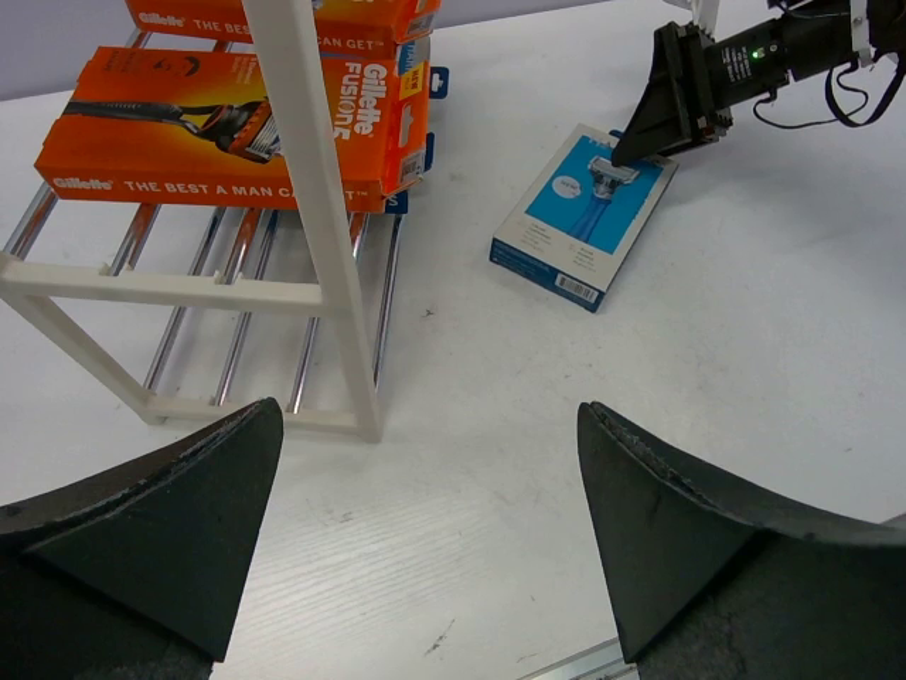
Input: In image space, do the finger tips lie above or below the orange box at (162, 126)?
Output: below
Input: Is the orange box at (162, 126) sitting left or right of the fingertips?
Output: left
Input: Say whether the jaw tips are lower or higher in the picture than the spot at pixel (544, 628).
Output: higher
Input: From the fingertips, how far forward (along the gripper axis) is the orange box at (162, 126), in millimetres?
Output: ~189 mm
